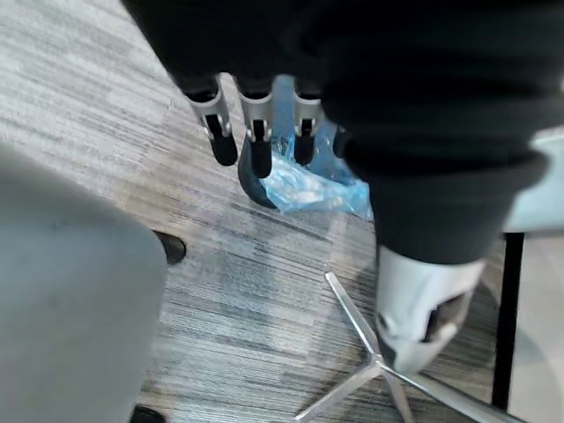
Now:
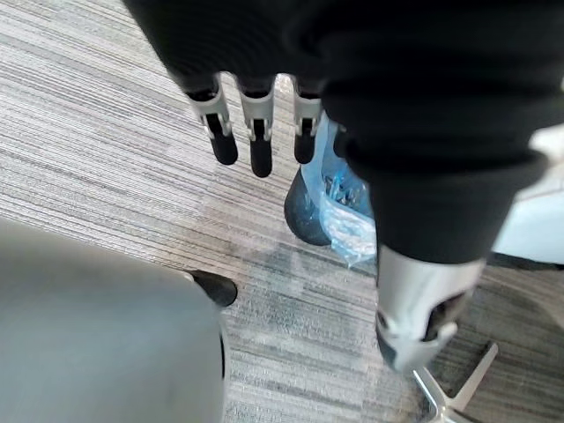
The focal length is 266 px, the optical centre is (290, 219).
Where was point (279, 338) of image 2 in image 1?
[230, 296]
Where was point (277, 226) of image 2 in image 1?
[229, 187]
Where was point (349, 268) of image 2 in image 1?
[301, 231]
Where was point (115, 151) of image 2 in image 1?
[46, 92]
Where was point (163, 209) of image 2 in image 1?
[103, 160]
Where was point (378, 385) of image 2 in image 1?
[322, 337]
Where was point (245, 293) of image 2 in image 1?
[194, 252]
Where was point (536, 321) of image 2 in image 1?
hidden
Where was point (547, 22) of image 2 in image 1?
on the gripper
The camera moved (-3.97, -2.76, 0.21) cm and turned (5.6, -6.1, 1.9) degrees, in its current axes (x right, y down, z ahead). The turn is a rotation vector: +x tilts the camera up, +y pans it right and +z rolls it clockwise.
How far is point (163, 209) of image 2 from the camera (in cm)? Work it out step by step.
In image 1: (103, 160)
Lens distortion: small
With the camera's turn undone = (103, 160) rotated by (-5.6, 6.1, -1.9) degrees = (144, 195)
Shift in x = 144 - 163 = -19 px
Pixels from centre = 144 - 290 = -146 px
Depth = (focal length * move right - pixels from centre * move ahead) / shift = (266 * (-3.97) - (-146) * 0.21) / (-19) = (-1056.02 - (-30.66)) / (-19) = -1025.36 / (-19) = 54.0 cm
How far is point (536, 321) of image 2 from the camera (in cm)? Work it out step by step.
In image 1: hidden, so can't triangulate
Estimated depth ~ 70.3 cm
